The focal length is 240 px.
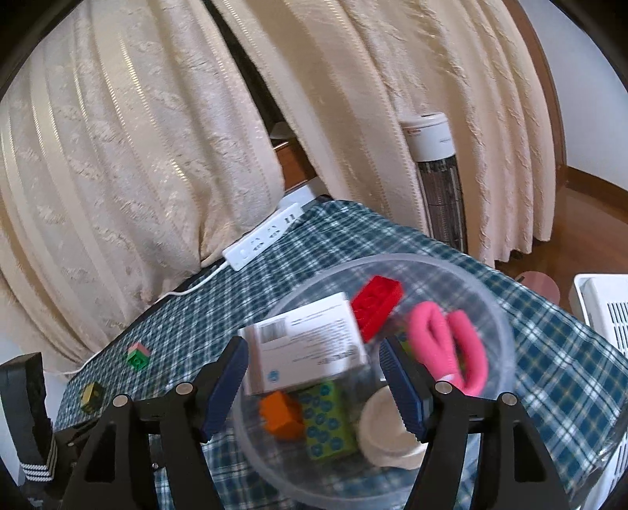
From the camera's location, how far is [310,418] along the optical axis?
0.158 m

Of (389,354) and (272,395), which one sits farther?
(272,395)

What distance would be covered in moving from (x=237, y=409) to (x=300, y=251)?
0.277 m

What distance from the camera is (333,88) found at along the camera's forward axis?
1.243 ft

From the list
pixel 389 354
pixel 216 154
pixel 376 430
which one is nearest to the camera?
pixel 389 354

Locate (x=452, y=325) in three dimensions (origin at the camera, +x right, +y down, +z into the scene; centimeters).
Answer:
(9.8, 3.5, 15.0)

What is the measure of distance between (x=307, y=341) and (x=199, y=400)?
0.395ft

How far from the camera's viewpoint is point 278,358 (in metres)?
0.185

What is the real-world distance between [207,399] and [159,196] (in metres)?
0.473

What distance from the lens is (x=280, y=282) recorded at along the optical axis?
35.3 cm

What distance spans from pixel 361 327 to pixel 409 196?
38.9 centimetres

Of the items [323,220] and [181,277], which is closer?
[323,220]

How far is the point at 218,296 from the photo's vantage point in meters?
0.414

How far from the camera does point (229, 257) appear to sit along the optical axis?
0.443 metres

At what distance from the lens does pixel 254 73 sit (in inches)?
15.18

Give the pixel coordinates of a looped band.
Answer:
(448, 351)

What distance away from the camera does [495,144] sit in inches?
23.73

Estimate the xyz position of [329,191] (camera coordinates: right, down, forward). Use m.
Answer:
(0.033, -0.196, 0.538)
